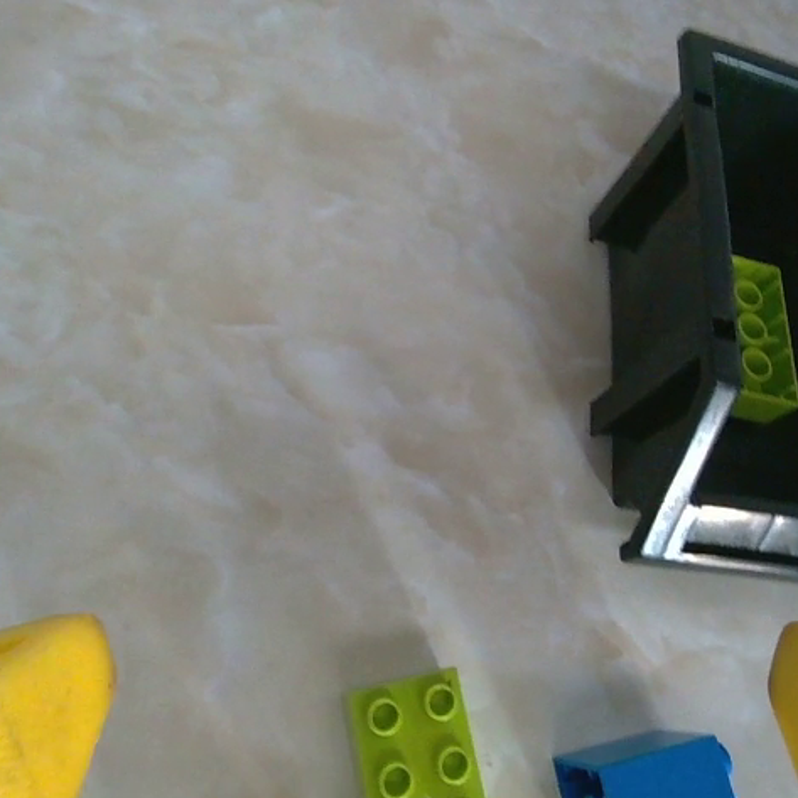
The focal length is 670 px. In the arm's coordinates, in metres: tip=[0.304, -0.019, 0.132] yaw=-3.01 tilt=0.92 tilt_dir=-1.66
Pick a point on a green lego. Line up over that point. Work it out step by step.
Green lego: at (407, 724)
Going straight down, the gripper lands at: (328, 687)
Offset right in the picture ≈ 0.019 m
Offset up in the picture ≈ -0.010 m
Picture right, in the arm's axes = (cos(yaw), sin(yaw)) = (cos(-3.01), sin(-3.01)) = (-0.991, -0.131)
Picture up, in the arm's axes = (-sin(yaw), cos(yaw)) = (0.131, -0.991)
Move = offset right × picture right + offset up × picture up = 0.019 × (-0.991, -0.131) + (-0.010) × (0.131, -0.991) = (-0.020, 0.007) m
Goal = tip + move = (0.304, -0.019) + (-0.020, 0.007) = (0.284, -0.012) m
Distance to move = √((-0.020)² + 0.007²) = 0.021 m
Already lined up (within 0.02 m)? 0.021 ≥ 0.02, so no
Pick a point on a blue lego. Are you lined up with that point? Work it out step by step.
Blue lego: at (658, 768)
Going straight down, the gripper lands at: (328, 687)
Offset right in the picture ≈ 0.087 m
Offset up in the picture ≈ -0.020 m
Picture right, in the arm's axes = (cos(yaw), sin(yaw)) = (cos(-3.01), sin(-3.01)) = (-0.991, -0.131)
Picture up, in the arm's axes = (-sin(yaw), cos(yaw)) = (0.131, -0.991)
Move = offset right × picture right + offset up × picture up = 0.087 × (-0.991, -0.131) + (-0.020) × (0.131, -0.991) = (-0.089, 0.008) m
Goal = tip + move = (0.304, -0.019) + (-0.089, 0.008) = (0.215, -0.011) m
Distance to move = √((-0.089)² + 0.008²) = 0.089 m
Lined up (within 0.02 m)? 0.089 ≥ 0.02, so no
